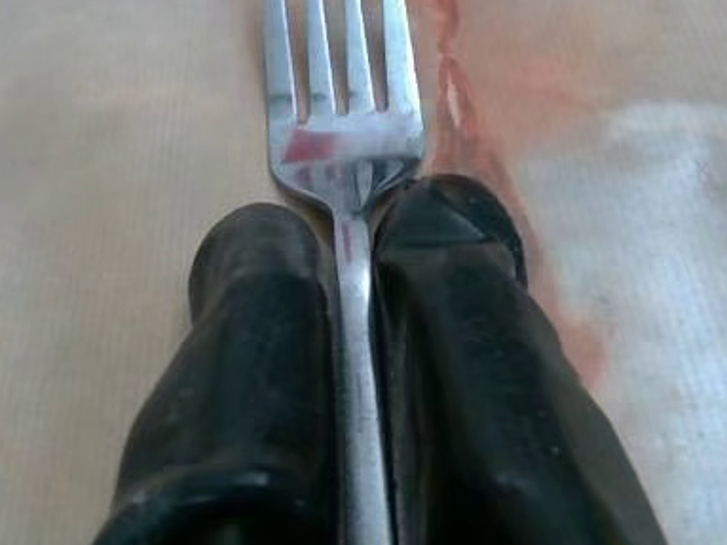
Calculate the distance from the point at (x=653, y=143) to the fork near (x=350, y=143).
4.5 cm
If I'm looking through this camera, how far away is the fork near (x=350, y=143)?
12.4 cm
Is the point at (x=414, y=42) less than 6 cm out from the lens? Return a boolean.
false
Does the point at (x=481, y=202) fall at a range of less than 20 cm from the camera? Return a boolean.
true
